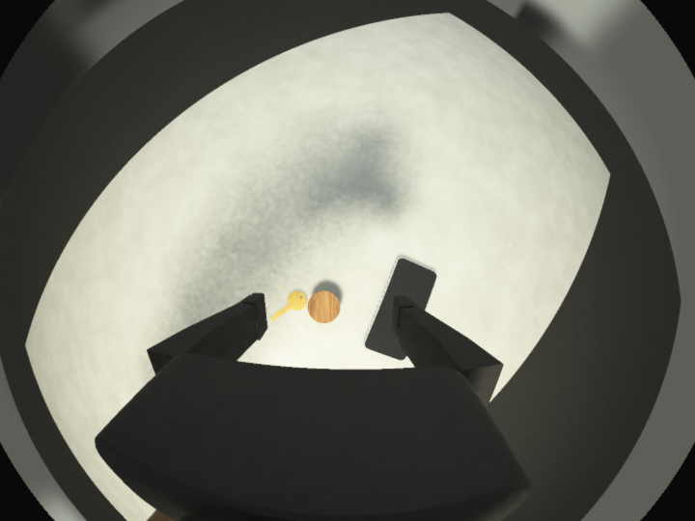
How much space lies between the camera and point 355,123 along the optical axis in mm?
384

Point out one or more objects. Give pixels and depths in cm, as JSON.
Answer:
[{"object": "phone", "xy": [398, 283], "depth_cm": 33.7}, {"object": "key", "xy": [292, 303], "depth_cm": 32.9}, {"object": "cylinder", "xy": [323, 307], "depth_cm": 30.8}]

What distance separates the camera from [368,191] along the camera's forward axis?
36.4 cm

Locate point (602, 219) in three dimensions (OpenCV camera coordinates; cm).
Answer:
(203.2, -32.6, 115.4)

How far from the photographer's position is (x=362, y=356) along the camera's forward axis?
0.33 meters

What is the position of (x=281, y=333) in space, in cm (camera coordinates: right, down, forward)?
(-9.3, 10.3, 32.4)

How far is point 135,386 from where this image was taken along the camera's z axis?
0.940 feet

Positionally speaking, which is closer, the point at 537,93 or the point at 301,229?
the point at 301,229

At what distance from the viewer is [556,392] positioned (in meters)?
0.93

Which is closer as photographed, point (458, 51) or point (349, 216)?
point (349, 216)

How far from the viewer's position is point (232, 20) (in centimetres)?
125.9

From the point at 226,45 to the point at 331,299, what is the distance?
210.8 centimetres

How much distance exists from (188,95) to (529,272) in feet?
6.19

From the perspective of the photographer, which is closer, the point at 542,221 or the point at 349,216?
the point at 349,216

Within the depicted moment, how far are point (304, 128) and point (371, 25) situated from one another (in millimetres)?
452

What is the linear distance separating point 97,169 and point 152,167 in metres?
1.58

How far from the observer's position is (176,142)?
36.2cm

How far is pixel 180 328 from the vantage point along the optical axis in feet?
1.03
